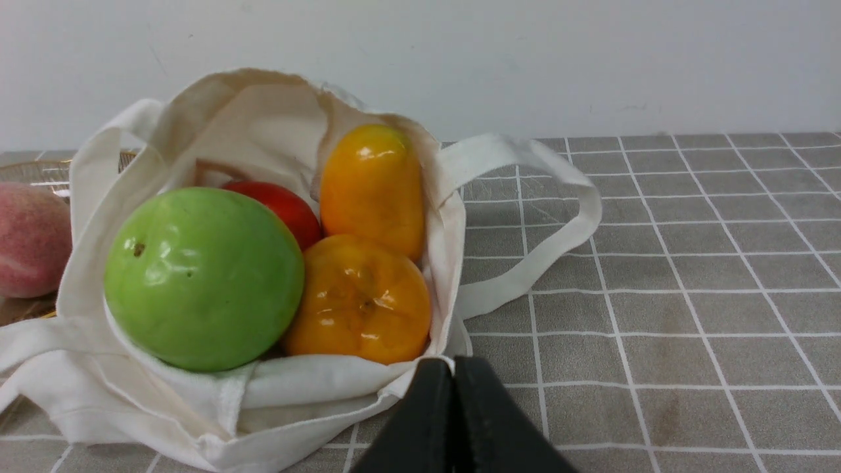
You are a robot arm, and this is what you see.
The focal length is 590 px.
the green apple seen at [205, 258] distance from the bag seen at [255, 123] (cm) = 13
width (the green apple seen at [205, 258]) (cm) = 8
the orange fruit seen at [363, 317] est. width (cm) = 7
the bag seen at [255, 123] depth estimate (cm) = 35
